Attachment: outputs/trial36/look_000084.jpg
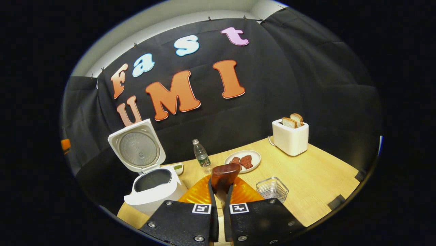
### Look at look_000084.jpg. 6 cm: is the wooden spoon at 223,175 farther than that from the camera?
Yep

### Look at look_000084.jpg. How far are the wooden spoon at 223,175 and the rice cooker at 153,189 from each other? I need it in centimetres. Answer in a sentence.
From the wooden spoon at 223,175 to the rice cooker at 153,189 it is 27.7 cm.

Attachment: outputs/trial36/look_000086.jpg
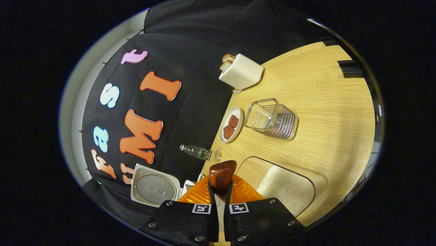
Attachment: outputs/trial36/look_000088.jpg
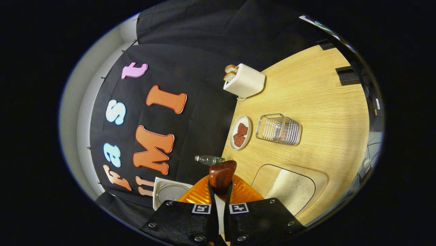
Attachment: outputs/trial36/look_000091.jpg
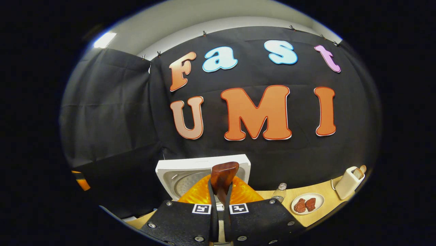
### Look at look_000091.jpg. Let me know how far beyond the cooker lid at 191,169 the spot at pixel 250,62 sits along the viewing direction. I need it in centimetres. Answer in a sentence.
How much farther the spot at pixel 250,62 is than the cooker lid at 191,169 from the camera: 29.5 cm.

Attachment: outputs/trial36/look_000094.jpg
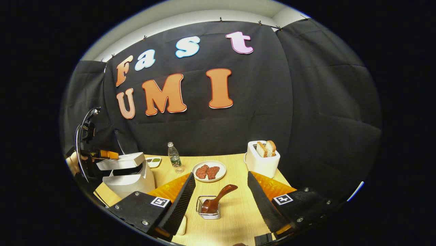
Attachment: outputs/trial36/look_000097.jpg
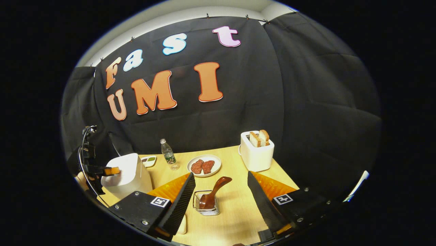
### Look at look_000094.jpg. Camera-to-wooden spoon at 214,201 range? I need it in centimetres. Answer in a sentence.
As far as I can tell, the wooden spoon at 214,201 is 26.2 cm from the camera.

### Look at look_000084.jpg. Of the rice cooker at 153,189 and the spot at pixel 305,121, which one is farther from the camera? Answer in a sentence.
Out of the spot at pixel 305,121 and the rice cooker at 153,189, the one further from the camera is the spot at pixel 305,121.

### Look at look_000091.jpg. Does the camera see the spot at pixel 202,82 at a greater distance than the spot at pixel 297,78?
Yep

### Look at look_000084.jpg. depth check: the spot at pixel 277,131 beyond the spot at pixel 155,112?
Nope

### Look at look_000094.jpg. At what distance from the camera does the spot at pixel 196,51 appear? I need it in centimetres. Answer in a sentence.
Relative to the camera, the spot at pixel 196,51 sits at a depth of 59.7 cm.

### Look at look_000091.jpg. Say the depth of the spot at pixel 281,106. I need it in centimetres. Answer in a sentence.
As far as I can tell, the spot at pixel 281,106 is 47.3 cm from the camera.

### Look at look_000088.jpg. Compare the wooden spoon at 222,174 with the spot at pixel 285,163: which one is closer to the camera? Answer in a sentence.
Of the wooden spoon at 222,174 and the spot at pixel 285,163, the shallower in depth is the wooden spoon at 222,174.

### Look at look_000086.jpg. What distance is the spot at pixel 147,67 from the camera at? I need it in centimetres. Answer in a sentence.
From the lens, the spot at pixel 147,67 is about 57.8 cm away.

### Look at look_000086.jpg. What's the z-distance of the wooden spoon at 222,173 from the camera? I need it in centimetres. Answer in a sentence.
From where the picture was taken, the wooden spoon at 222,173 is about 10.0 cm away.

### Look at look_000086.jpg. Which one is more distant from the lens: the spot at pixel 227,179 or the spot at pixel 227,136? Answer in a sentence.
Comparing the spot at pixel 227,136 and the spot at pixel 227,179, the more distant object is the spot at pixel 227,136.

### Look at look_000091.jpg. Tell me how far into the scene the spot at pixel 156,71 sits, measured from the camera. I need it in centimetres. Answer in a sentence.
The spot at pixel 156,71 lies at roughly 81.7 cm from the camera.

